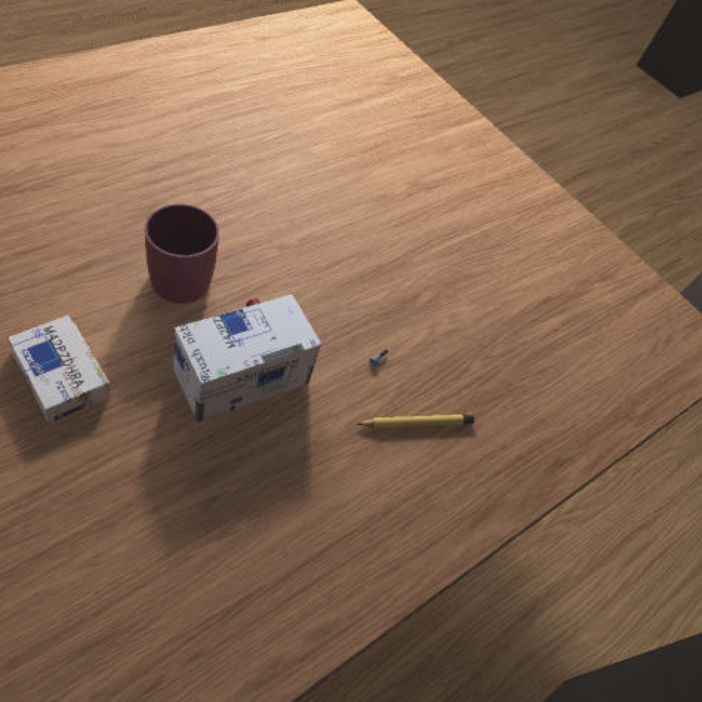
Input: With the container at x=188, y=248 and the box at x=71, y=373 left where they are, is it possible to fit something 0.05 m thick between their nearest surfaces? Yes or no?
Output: Yes.
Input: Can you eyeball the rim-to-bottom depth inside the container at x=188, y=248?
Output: Approximately 0.07 m.
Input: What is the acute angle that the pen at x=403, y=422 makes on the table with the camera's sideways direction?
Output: Approximately 10 degrees.
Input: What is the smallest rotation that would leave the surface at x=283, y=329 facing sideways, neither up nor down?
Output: Approximately 90 degrees.
